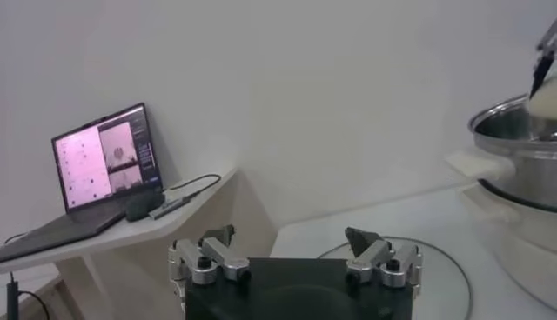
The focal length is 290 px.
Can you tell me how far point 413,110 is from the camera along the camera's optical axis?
2.217 feet

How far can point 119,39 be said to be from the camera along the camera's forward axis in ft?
2.675

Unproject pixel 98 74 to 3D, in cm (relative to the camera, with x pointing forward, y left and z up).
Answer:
(85.9, 54.3, 27.2)

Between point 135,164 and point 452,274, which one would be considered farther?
point 135,164

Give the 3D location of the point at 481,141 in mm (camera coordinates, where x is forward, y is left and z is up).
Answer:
(349, -249, 29)

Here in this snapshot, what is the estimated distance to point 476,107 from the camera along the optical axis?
644mm

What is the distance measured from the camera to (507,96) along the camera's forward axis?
62.4 cm

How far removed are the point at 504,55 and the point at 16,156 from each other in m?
1.476

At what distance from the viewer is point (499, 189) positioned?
0.336 metres

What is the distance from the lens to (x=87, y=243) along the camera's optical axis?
550mm

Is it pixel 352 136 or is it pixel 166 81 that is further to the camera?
pixel 166 81

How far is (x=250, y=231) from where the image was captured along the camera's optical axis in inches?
33.70

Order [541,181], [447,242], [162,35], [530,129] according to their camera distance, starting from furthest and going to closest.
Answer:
[162,35] > [447,242] > [530,129] > [541,181]

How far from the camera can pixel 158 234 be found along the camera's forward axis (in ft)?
1.604

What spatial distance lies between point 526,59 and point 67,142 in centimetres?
125.4

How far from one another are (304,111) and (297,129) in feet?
0.159

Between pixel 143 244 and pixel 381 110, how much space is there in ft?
2.775

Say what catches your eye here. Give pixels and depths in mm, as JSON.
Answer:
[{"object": "laptop", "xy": [103, 164], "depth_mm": 873}, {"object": "mouse", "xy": [143, 204], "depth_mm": 597}, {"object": "side desk", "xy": [130, 235], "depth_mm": 506}]
